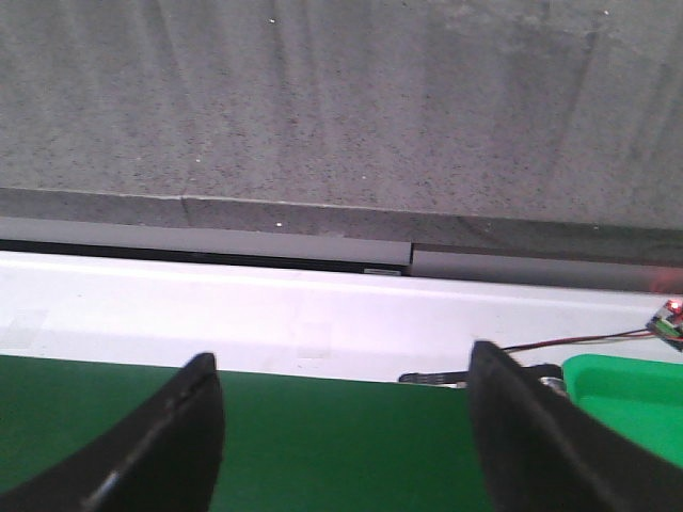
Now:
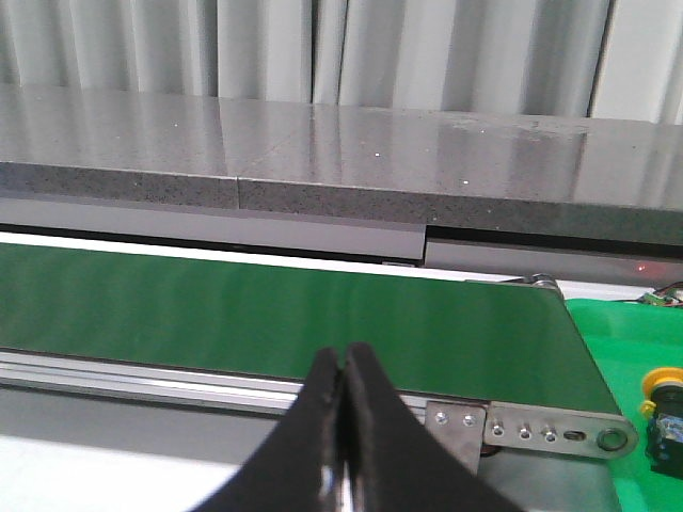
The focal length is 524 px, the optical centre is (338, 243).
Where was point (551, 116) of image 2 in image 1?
out of view
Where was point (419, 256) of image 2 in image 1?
[406, 262]
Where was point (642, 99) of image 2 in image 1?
out of view
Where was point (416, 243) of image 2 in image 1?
[402, 250]
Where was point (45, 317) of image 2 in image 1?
out of view
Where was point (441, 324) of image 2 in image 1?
[428, 484]
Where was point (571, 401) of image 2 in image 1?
out of view
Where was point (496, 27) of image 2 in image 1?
out of view
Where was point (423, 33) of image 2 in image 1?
out of view
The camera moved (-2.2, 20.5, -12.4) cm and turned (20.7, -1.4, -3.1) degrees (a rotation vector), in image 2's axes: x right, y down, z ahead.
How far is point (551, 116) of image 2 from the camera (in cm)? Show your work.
In image 1: out of view, so can't triangulate
Estimated depth ≈ 113.9 cm
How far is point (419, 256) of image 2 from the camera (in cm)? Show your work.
In image 1: (406, 262)
Lens distortion: small
Corrected for the turn = (406, 262) rotated by (-20.7, 1.4, 3.1) degrees = (419, 468)
Shift in y = 468 − 256 = 212 px
Pixels from centre = 468 − 243 = 225 px
Depth = (focal length × move down − pixels from centre × move ahead) ÷ shift = (524 × 20.5 − 225 × (-12.4)) ÷ 212 = (10742 − (-2790)) ÷ 212 = 13532 ÷ 212 = 63.8 cm
